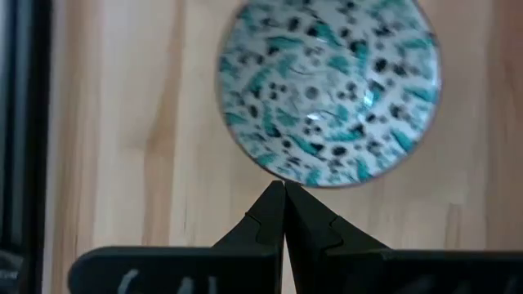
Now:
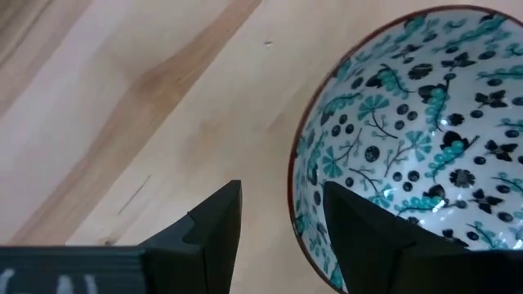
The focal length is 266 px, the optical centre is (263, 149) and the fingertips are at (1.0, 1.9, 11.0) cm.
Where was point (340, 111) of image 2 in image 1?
[265, 82]
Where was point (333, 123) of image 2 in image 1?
[267, 93]
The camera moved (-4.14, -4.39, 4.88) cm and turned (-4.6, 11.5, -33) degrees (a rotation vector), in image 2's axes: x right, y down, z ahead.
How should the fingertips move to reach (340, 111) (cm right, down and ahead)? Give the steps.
Same point in image 1: (265, 82)
Lens distortion: small
With the camera's turn undone = (265, 82) rotated by (4.6, -11.5, 33) degrees = (257, 57)
Disparity in x = 257 − 340 = -83 px
Pixels from centre = 257 − 263 = -6 px
Depth = (focal length × move right − pixels from centre × move ahead) ÷ disparity = (266 × (-4.14) − (-6) × 4.88) ÷ (-83) = (-1101.24 − (-29.28)) ÷ (-83) = -1071.96 ÷ (-83) = 12.9 cm
Right of the camera = (x − centre x) × depth ÷ focal length = (340 − 263) × 12.9 ÷ 266 = 3.7 cm
Down from the camera = (y − centre y) × depth ÷ focal length = (111 − 149) × 12.9 ÷ 266 = -1.8 cm
From the fingertips = (right, down, depth) − fingertips = (3.7, -1.8, 12.9) − (1.0, 1.9, 11.0) = (2.7, -3.7, 1.9) cm
Would the fingertips close on that exact spot? no
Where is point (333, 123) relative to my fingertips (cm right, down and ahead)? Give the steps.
Same point in image 1: (267, 93)
Lens distortion: small
With the camera's turn undone = (267, 93) rotated by (4.6, -11.5, 33) degrees = (253, 67)
Disparity in x = 253 − 333 = -80 px
Pixels from centre = 253 − 263 = -10 px
Depth = (focal length × move right − pixels from centre × move ahead) ÷ disparity = (266 × (-4.14) − (-10) × 4.88) ÷ (-80) = (-1101.24 − (-48.8)) ÷ (-80) = -1052.44 ÷ (-80) = 13.2 cm
Right of the camera = (x − centre x) × depth ÷ focal length = (333 − 263) × 13.2 ÷ 266 = 3.5 cm
Down from the camera = (y − centre y) × depth ÷ focal length = (123 − 149) × 13.2 ÷ 266 = -1.3 cm
From the fingertips = (right, down, depth) − fingertips = (3.5, -1.3, 13.2) − (1.0, 1.9, 11.0) = (2.5, -3.2, 2.2) cm
Would the fingertips close on that exact spot? no
